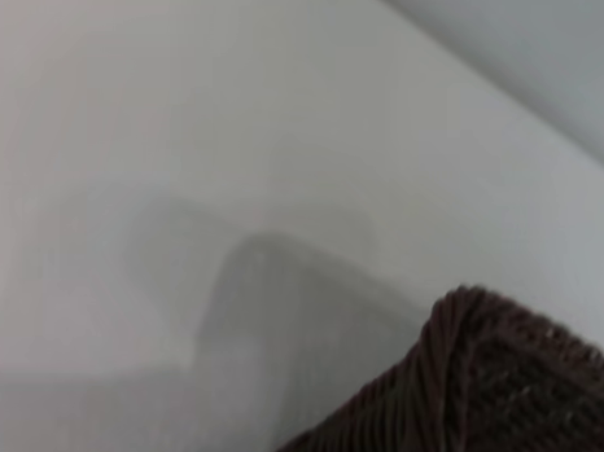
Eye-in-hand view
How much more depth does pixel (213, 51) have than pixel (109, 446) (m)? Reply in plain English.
0.074 metres, approximately.

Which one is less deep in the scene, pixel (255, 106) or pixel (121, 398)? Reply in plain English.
Pixel (121, 398) is closer.

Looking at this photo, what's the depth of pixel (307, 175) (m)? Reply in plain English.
0.324 metres from the camera.

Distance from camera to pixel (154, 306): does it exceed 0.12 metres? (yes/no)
Yes.

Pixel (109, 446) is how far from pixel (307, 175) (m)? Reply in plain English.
It comes to 0.135 metres.

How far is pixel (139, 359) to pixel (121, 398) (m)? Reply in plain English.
The distance is about 0.014 metres.

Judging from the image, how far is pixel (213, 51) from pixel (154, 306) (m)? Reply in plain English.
That's roughly 0.109 metres.

